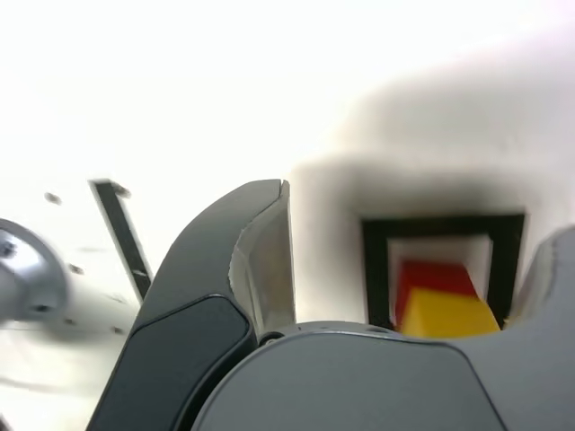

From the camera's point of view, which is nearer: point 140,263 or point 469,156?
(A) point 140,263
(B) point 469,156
(B)
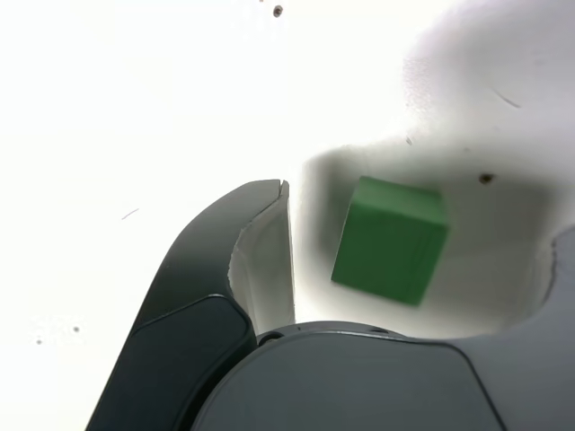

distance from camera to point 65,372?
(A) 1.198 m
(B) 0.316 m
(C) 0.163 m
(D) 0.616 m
(B)
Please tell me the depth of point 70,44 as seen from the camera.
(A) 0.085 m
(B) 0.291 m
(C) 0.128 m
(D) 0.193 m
(D)
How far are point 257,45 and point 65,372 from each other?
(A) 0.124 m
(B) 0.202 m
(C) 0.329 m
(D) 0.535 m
(C)
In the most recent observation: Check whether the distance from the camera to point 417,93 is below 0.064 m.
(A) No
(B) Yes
(A)
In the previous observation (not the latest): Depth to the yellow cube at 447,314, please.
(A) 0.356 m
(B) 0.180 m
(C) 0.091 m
(B)
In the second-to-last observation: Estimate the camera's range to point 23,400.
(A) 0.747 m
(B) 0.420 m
(B)
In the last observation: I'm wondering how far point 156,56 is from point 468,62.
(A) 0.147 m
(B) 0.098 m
(A)
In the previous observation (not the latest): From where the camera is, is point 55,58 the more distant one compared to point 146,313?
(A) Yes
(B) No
(A)
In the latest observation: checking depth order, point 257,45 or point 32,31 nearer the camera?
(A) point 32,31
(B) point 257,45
(B)
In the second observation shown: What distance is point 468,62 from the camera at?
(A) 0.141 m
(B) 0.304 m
(A)
